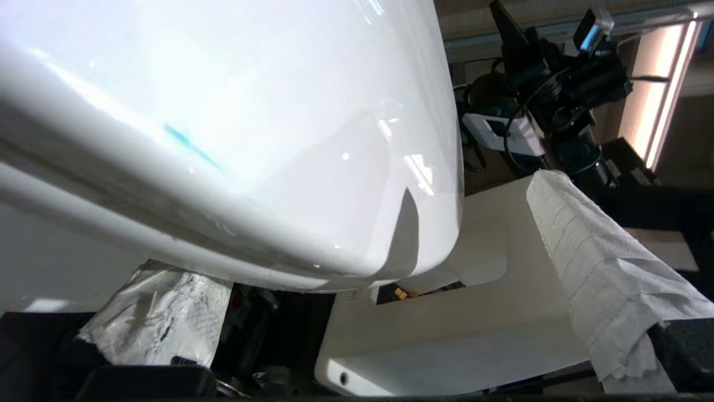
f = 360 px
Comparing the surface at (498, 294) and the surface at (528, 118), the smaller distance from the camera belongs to the surface at (498, 294).
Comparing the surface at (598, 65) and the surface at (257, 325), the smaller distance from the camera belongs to the surface at (598, 65).
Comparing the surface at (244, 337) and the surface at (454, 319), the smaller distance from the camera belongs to the surface at (454, 319).
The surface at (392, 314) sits 33.3 centimeters from the camera.
